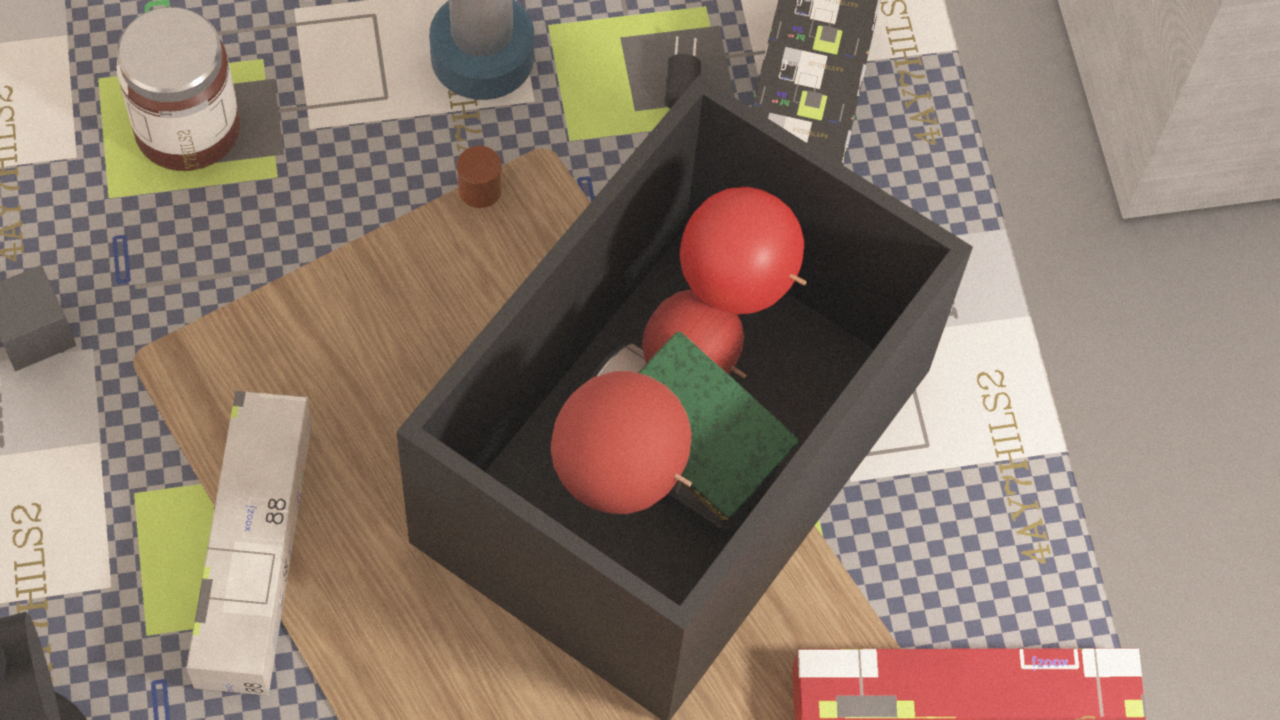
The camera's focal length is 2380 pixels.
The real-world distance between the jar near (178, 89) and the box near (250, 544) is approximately thirty centimetres.
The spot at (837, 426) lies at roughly one hundred thirty-six centimetres from the camera.
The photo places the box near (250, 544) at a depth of one hundred forty-five centimetres.
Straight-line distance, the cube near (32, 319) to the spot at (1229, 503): one hundred thirty-four centimetres.
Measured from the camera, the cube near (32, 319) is one hundred fifty-two centimetres away.
